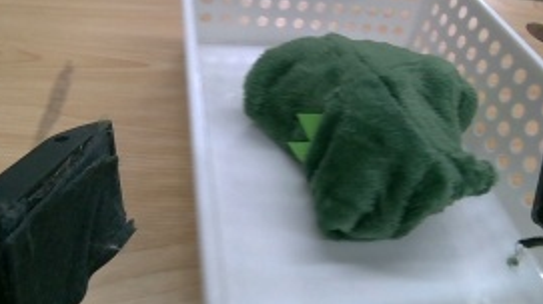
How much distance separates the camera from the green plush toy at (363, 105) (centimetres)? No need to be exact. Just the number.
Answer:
22
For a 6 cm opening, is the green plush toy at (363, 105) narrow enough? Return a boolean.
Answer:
False
